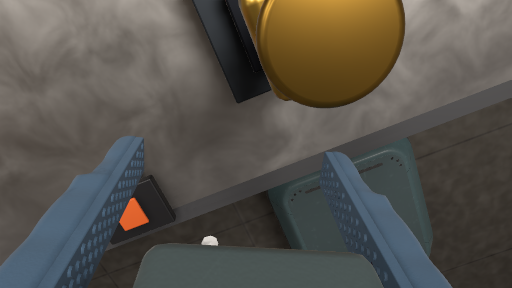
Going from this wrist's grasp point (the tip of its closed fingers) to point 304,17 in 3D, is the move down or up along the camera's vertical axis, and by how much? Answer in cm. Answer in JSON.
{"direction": "up", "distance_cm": 5.3}

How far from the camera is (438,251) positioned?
1570 millimetres

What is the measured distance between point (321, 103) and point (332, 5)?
0.036 metres

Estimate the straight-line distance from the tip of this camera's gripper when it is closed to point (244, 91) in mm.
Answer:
159

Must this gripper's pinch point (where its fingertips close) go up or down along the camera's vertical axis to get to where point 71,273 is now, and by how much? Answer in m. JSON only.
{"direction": "down", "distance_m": 0.023}

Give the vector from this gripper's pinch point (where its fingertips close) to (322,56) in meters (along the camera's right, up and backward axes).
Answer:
(0.034, 0.040, 0.032)

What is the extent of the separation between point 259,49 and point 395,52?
51 millimetres

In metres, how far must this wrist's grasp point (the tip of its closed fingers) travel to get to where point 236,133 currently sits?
0.219

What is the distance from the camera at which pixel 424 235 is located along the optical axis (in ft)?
3.945

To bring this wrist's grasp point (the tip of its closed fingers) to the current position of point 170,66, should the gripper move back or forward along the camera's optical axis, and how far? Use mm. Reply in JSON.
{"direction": "forward", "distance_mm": 186}

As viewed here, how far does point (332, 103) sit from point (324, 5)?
0.036 meters

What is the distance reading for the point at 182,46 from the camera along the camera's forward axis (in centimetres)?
34.8

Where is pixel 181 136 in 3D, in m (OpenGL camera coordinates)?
(-0.078, 0.008, -0.383)

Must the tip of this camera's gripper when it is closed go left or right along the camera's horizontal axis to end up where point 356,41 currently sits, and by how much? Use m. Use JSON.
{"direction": "right", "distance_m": 0.047}

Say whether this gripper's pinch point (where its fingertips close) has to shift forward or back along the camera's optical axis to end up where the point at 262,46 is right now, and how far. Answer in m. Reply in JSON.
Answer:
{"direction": "back", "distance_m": 0.035}

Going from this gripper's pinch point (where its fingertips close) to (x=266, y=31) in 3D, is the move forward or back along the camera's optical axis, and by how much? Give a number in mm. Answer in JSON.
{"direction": "back", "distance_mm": 37}

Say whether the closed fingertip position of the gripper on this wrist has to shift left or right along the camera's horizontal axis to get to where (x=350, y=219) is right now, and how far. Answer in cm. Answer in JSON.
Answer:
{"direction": "right", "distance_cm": 4.3}

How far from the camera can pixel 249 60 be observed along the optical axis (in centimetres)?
28.4

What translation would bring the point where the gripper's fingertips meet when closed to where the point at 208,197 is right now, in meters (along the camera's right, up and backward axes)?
(-0.044, -0.053, -0.246)

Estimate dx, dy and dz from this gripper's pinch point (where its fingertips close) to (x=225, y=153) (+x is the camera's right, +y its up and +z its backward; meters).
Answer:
(-0.023, -0.003, -0.226)
